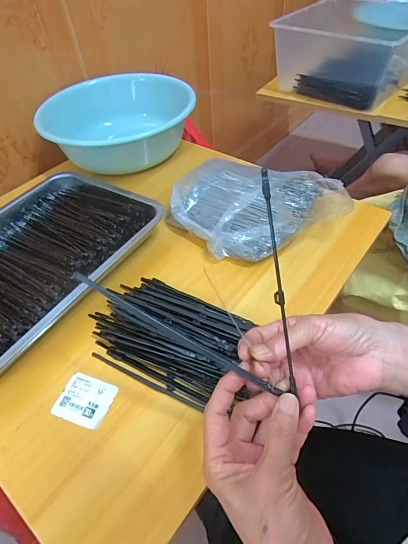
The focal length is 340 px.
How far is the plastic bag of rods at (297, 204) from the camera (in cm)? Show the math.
Endpoints: (173, 186), (350, 211)
Physical size ≈ 27.8 cm
Apparent size = √((350 - 173)² + (211 - 186)²) = 179 px
Depth = focal length · physical size / apparent size = 340 · 27.8 / 179 = 52.8 cm
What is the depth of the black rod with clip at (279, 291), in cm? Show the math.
Endpoints: (262, 167), (292, 394)
Physical size ≈ 16.1 cm
Apparent size = √((292 - 262)² + (394 - 167)²) = 229 px
Depth = focal length · physical size / apparent size = 340 · 16.1 / 229 = 23.9 cm
